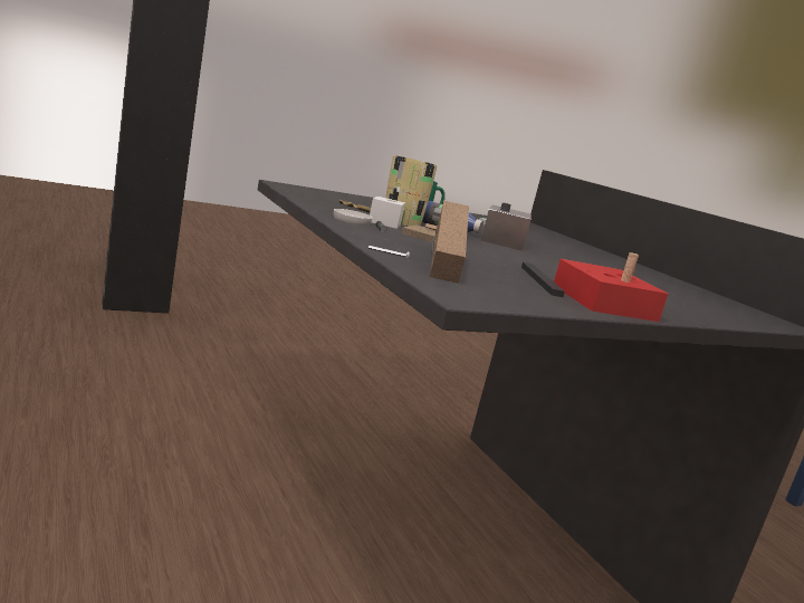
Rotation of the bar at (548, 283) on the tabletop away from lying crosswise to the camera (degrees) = 86
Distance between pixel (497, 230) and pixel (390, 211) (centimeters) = 26.3
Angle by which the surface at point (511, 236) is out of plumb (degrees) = 0
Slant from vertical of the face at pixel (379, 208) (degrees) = 0
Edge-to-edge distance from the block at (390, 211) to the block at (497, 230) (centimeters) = 19.4
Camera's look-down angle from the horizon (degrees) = 15
